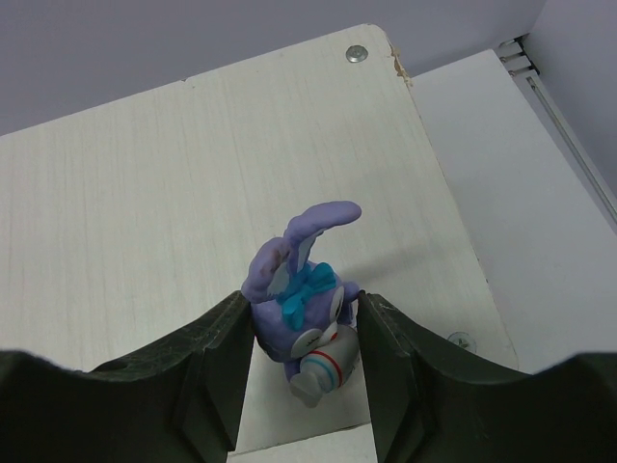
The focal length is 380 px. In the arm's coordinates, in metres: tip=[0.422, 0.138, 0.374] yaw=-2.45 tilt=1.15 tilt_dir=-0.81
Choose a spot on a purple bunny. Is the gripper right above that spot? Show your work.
Purple bunny: at (294, 285)
Spot straight below the gripper: (299, 277)
Gap right in the image ~ 0.004 m
Gap up in the image ~ -0.007 m
Image right, in the arm's axes = (cos(yaw), sin(yaw)) = (cos(-2.45), sin(-2.45)) = (-0.770, -0.638)
Image up, in the arm's axes = (-sin(yaw), cos(yaw)) = (0.638, -0.770)
Move = gap right * image right + gap up * image up = 0.004 * (-0.770, -0.638) + (-0.007) * (0.638, -0.770) = (-0.008, 0.003) m
Goal = tip + move = (0.422, 0.138) + (-0.008, 0.003) = (0.414, 0.141) m
Length of the move = sqrt((-0.008)**2 + 0.003**2) = 0.009 m
Lined up (within 0.02 m)? 0.009 < 0.02, so yes
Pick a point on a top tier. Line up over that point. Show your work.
Top tier: at (146, 193)
Spot straight below the gripper: (299, 277)
Gap right in the image ~ -0.087 m
Gap up in the image ~ 0.050 m
Image right, in the arm's axes = (cos(yaw), sin(yaw)) = (cos(-2.45), sin(-2.45)) = (-0.770, -0.638)
Image up, in the arm's axes = (-sin(yaw), cos(yaw)) = (0.638, -0.770)
Move = gap right * image right + gap up * image up = -0.087 * (-0.770, -0.638) + 0.050 * (0.638, -0.770) = (0.099, 0.017) m
Goal = tip + move = (0.422, 0.138) + (0.099, 0.017) = (0.521, 0.155) m
Length of the move = sqrt(0.099**2 + 0.017**2) = 0.100 m
Lined up to begin with (within 0.02 m)? 0.100 >= 0.02, so no
